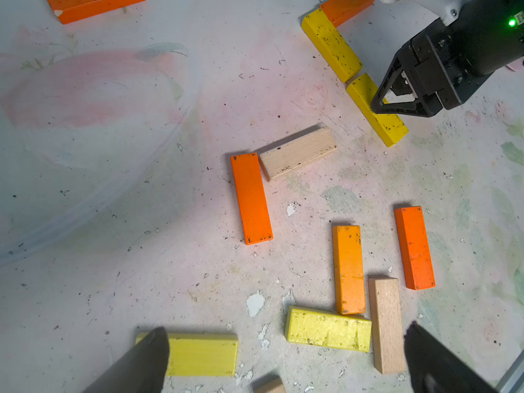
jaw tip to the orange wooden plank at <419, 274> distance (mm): 238
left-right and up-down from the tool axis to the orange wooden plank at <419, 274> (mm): right: 151, down: 116
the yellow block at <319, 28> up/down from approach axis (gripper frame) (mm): up: 121
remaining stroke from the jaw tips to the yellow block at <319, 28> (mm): 286
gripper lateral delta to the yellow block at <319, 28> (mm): right: 39
